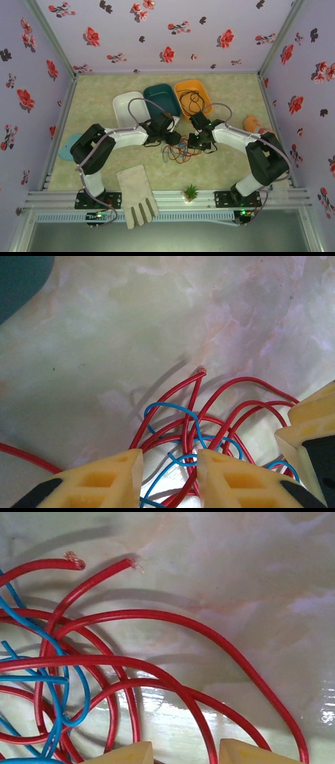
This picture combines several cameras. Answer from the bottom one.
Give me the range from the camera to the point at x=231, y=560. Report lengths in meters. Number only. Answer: 0.089
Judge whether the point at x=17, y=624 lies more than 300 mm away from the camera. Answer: no
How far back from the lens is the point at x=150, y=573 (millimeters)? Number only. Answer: 98
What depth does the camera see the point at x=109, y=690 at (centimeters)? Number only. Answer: 11.3
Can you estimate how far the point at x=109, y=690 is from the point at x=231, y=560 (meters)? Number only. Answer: 0.069
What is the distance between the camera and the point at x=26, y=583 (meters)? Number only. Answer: 0.115
